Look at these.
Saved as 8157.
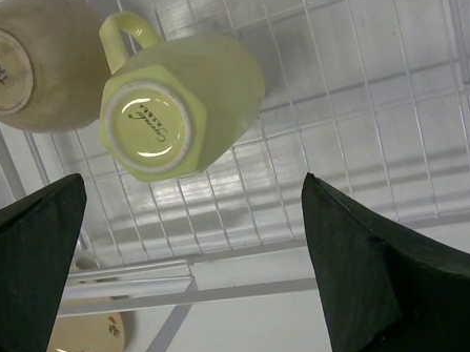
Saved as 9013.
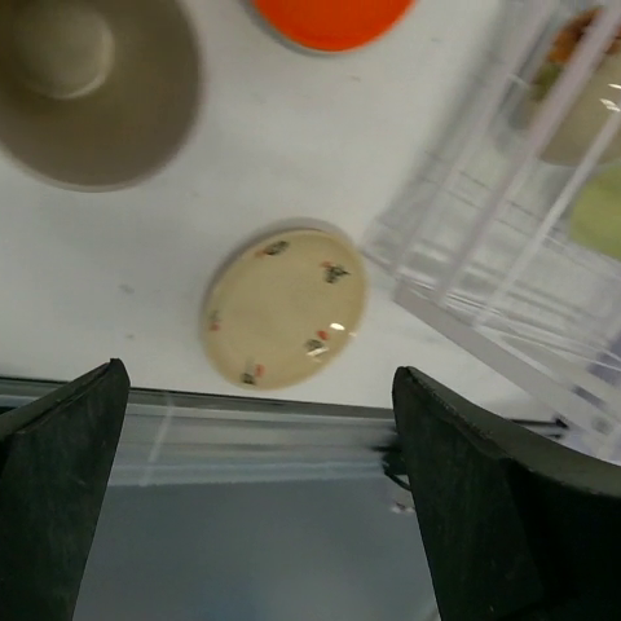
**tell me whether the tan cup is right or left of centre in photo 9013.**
left

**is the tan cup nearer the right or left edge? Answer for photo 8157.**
left

